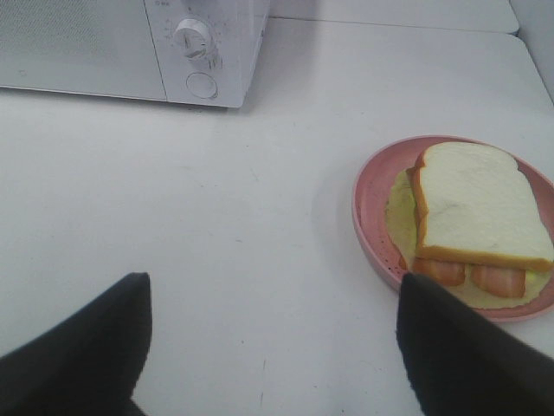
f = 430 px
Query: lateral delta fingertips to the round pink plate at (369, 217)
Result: right 97 millimetres
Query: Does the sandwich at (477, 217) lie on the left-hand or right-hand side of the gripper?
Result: right
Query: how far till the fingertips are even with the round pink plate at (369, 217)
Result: 285 millimetres
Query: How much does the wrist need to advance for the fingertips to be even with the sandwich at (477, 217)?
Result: 241 millimetres
